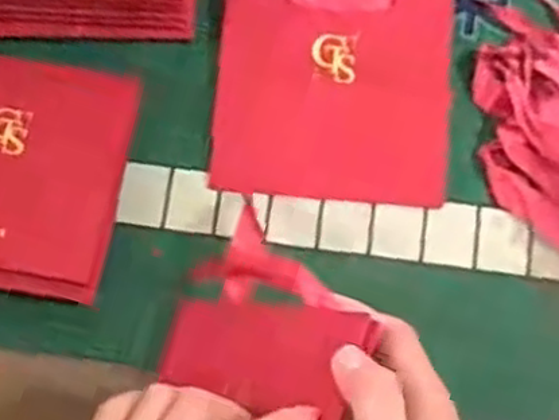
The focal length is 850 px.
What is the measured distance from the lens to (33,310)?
0.492m

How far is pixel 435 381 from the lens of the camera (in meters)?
0.372

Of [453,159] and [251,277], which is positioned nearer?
[251,277]

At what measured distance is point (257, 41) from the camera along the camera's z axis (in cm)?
52.8

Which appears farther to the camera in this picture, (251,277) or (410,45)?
(410,45)

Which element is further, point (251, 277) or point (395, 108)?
point (395, 108)

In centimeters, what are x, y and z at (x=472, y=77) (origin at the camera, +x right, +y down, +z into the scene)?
(11.7, -8.0, 53.9)

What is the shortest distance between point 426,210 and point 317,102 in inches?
3.65

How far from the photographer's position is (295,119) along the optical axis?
20.71 inches

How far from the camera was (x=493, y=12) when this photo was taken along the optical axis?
22.02 inches

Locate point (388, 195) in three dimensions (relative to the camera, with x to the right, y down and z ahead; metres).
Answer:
(0.065, -0.008, 0.520)

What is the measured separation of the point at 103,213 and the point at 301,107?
0.137m

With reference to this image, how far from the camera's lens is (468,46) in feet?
1.796

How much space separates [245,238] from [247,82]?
0.384 feet

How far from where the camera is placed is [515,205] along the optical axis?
516 mm

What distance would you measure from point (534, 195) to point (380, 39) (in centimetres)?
13.1

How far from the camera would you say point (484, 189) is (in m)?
0.520

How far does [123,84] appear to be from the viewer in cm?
52.8

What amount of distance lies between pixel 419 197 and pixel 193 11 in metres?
0.181

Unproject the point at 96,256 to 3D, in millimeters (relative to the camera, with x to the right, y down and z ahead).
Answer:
(-109, 28, 499)

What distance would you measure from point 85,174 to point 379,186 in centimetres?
17.7
